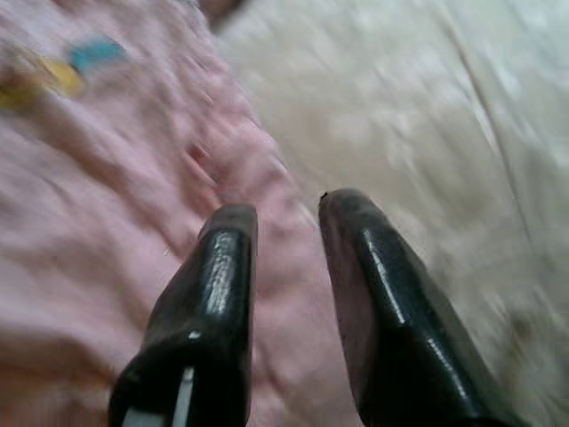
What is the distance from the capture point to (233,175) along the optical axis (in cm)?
21.4

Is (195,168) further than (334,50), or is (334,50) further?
(334,50)

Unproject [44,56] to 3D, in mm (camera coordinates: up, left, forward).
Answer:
(120, 182, 274)

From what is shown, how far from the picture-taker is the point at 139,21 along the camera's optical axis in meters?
0.293

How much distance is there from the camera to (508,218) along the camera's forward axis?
0.205 meters

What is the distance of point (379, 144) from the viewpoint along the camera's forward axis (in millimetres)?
250

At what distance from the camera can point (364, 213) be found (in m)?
0.082

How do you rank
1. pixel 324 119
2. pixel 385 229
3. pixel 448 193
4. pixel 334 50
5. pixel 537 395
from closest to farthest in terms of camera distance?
pixel 385 229 < pixel 537 395 < pixel 448 193 < pixel 324 119 < pixel 334 50

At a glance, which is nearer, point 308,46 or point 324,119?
point 324,119

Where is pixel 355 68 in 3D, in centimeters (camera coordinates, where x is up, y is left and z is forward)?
(12.4, -6.4, 30.9)

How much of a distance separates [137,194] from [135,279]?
0.055m

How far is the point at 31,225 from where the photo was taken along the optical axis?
0.195m

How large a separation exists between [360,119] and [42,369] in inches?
9.58

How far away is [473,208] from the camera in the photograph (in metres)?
0.211

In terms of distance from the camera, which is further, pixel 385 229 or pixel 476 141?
pixel 476 141

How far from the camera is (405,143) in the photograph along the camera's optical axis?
0.248 meters

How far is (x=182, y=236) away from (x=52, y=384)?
0.089 metres

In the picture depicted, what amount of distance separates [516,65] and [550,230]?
166 millimetres

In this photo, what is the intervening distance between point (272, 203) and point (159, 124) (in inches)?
4.08

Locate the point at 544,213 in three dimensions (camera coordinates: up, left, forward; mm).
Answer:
(-1, -152, 204)

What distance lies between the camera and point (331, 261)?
9.4 centimetres

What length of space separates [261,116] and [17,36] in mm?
216

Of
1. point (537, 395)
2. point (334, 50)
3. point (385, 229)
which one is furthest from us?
point (334, 50)
